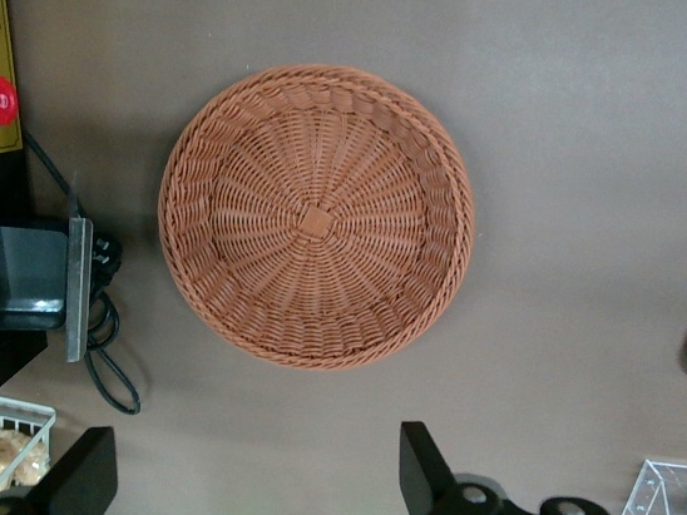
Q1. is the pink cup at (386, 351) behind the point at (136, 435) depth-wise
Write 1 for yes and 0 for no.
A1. I can't spot any pink cup.

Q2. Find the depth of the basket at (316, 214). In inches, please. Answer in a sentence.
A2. Judging by eye, the basket at (316, 214) is 19.4 inches from the camera.

